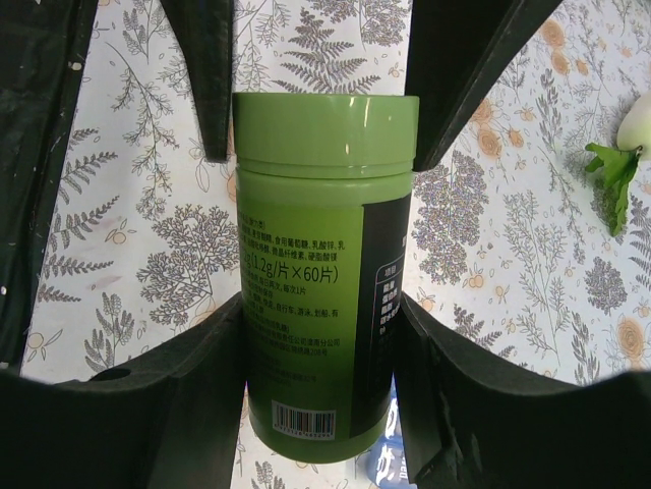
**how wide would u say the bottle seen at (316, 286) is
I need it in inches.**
1.8 in

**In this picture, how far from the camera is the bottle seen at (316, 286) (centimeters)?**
10.0 cm

